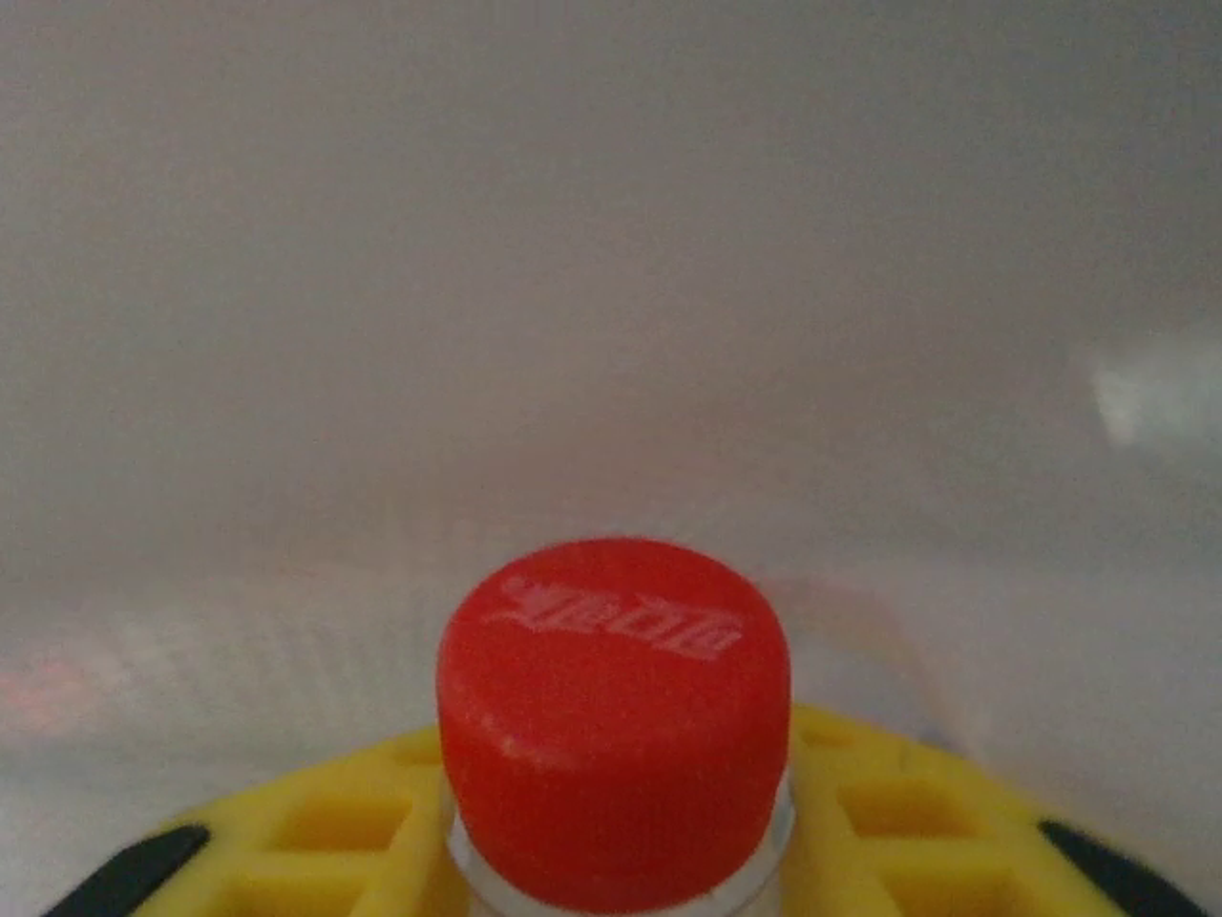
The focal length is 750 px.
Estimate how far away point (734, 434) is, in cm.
27.6
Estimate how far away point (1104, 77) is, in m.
0.209
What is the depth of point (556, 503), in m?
0.290
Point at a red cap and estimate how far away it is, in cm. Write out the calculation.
Position in the image: (617, 807)
Opposite edges: (442, 725), (787, 725)
Span in the image = 787 - 442 = 345 px
True span ≈ 3.0 cm
Distance = focal length × true span / span in the image = 750 × 3.0 / 345 = 6.5 cm
